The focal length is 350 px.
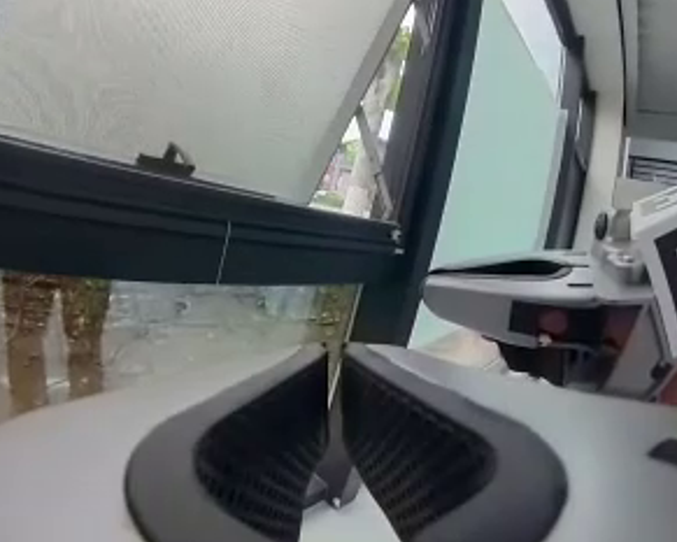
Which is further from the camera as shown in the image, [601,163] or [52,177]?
[601,163]

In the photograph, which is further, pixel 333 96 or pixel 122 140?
pixel 333 96

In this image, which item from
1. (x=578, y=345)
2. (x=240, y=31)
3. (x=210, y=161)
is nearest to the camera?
(x=578, y=345)

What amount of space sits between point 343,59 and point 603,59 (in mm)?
2573

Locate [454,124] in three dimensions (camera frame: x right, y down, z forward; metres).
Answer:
(0.267, -0.321, 0.718)

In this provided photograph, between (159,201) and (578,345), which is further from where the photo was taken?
(159,201)

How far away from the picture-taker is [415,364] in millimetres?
100

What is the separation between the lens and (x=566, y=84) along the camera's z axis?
1910 millimetres

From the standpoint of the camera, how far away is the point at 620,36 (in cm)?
162.3

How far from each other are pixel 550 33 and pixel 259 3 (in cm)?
199.7

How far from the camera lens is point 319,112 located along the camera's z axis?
0.811 m

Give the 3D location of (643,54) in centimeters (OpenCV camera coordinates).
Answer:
(256.5, -159.9, 197.1)

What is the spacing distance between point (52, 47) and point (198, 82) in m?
0.279

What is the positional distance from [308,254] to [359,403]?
0.481m

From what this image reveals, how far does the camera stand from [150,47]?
1.624 ft

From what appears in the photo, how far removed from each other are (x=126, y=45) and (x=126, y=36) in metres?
0.017

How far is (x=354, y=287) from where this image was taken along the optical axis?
2.828ft

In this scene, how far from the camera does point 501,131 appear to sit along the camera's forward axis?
124.2 centimetres

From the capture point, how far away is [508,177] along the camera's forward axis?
1442 millimetres

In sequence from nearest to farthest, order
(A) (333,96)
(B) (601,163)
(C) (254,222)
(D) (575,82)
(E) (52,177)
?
(E) (52,177), (C) (254,222), (A) (333,96), (D) (575,82), (B) (601,163)

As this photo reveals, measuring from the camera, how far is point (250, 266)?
50.7 centimetres

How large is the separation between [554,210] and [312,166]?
6.220 feet

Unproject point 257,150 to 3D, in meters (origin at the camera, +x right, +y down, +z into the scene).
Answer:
(-0.192, -0.277, 0.769)
